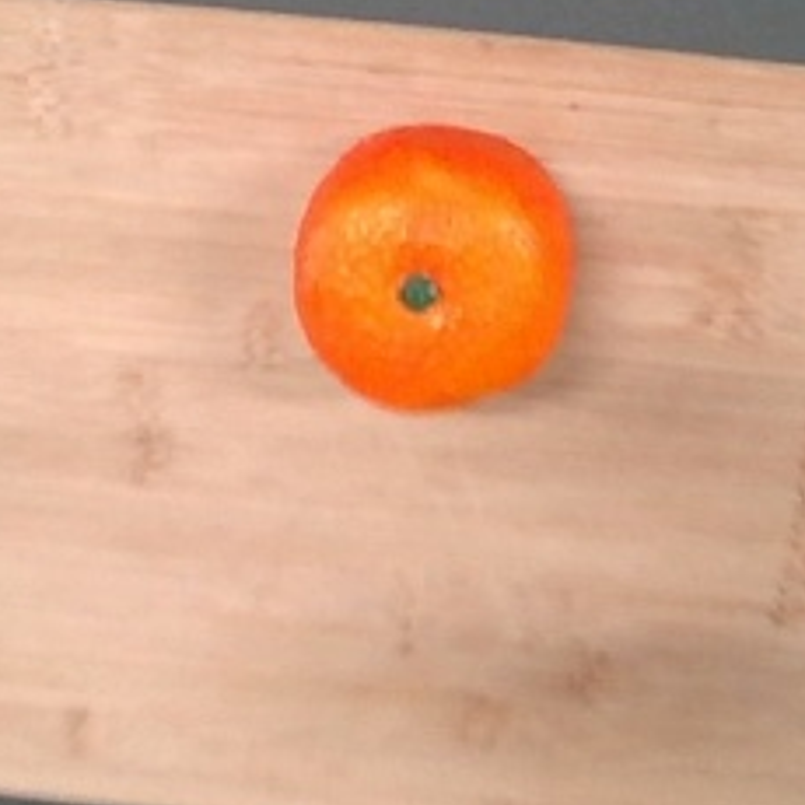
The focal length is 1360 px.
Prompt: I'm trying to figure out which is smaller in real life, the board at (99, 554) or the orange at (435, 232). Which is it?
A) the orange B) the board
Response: A

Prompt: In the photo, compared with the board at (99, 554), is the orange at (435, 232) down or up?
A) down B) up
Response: B

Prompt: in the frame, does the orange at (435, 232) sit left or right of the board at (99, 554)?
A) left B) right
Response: B

